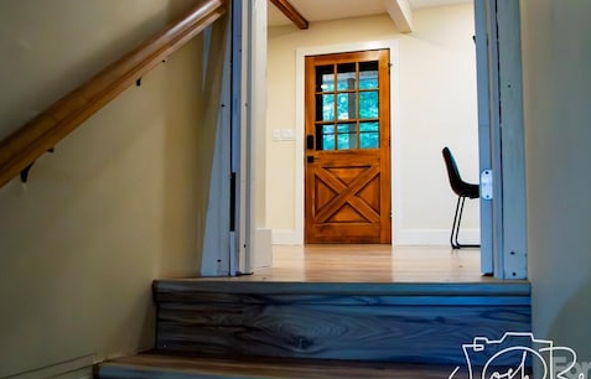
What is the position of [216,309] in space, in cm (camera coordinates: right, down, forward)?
(-22, 33, 146)

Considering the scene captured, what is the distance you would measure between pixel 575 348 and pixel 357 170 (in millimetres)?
5090

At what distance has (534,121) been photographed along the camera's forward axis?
122 centimetres

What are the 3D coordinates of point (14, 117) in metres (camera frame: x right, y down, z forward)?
(-0.56, -0.14, 1.01)

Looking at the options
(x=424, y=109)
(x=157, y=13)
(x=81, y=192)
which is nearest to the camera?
(x=81, y=192)

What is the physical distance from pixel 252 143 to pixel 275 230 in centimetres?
421

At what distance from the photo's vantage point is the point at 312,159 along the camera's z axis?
5.97 m

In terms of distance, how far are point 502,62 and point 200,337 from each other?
1.18 metres

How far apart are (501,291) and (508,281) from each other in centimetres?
8

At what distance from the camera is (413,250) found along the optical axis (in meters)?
4.11

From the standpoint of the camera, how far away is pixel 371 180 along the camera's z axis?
580 centimetres

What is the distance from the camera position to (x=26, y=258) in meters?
1.05

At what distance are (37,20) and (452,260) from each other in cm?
217

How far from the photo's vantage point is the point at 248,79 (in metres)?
1.80

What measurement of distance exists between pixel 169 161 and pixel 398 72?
4555mm

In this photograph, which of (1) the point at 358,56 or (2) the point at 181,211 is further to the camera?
(1) the point at 358,56

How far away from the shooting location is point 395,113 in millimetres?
5723

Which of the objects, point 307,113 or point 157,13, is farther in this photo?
point 307,113

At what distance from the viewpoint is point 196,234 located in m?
1.72

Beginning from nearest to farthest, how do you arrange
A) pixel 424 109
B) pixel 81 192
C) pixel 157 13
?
pixel 81 192, pixel 157 13, pixel 424 109

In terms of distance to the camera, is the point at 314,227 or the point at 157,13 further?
the point at 314,227

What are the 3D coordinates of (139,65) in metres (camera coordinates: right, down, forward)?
(-0.39, -0.31, 1.27)

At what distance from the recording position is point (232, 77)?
1766 millimetres
